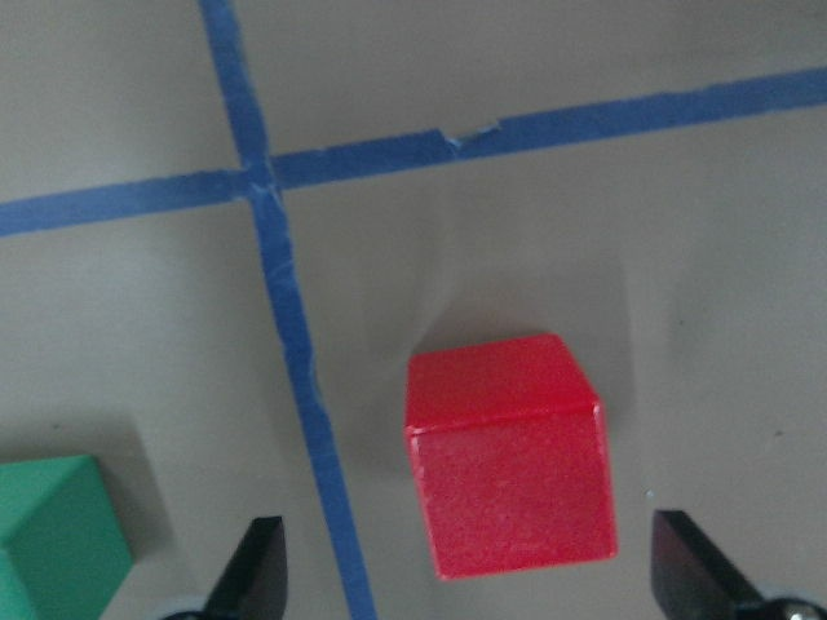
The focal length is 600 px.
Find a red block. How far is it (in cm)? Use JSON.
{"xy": [504, 416], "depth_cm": 14.7}
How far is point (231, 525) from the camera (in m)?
0.214
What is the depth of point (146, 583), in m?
0.223
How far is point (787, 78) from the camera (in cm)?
16.5
